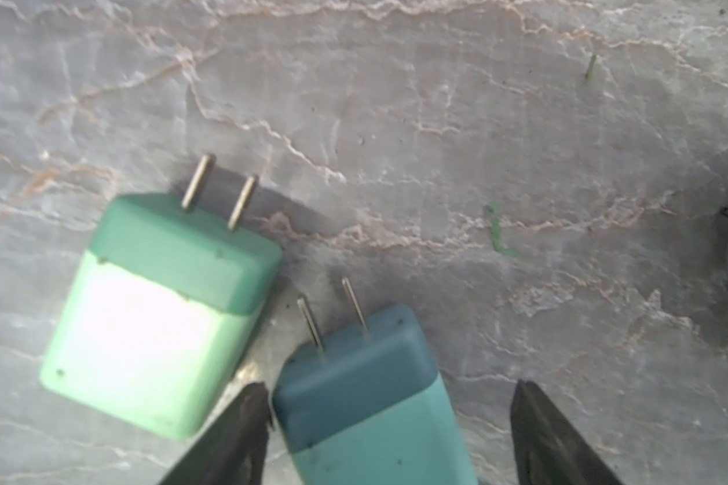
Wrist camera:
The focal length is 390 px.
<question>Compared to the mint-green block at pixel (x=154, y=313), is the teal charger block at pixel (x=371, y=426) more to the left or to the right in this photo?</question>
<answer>right</answer>
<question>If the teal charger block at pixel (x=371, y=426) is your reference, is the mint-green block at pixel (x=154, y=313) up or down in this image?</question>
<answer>up</answer>
